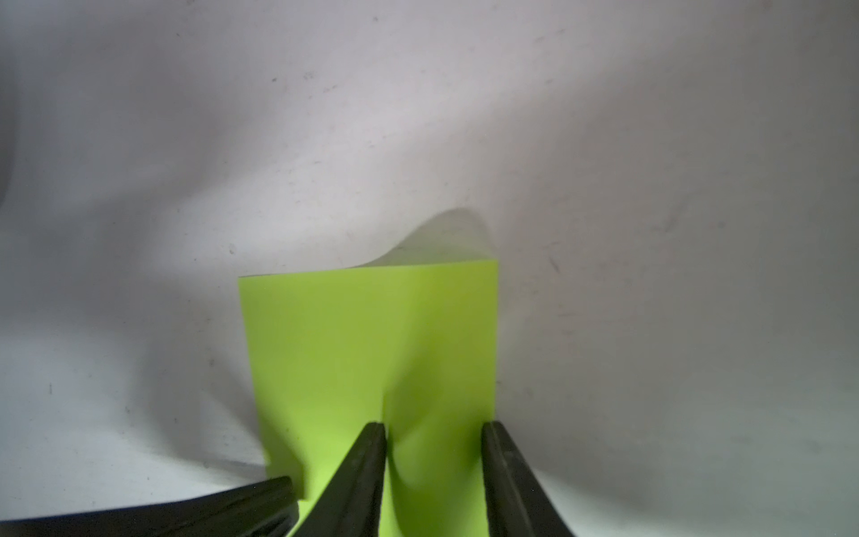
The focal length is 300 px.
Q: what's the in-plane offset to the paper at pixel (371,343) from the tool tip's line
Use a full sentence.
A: Move 0.020 m to the left and 0.024 m up to align with the paper.
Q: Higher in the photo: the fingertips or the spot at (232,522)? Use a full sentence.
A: The fingertips are higher in the photo.
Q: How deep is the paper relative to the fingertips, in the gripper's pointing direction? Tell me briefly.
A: Still 0.012 m.
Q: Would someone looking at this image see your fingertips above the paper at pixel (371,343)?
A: No.
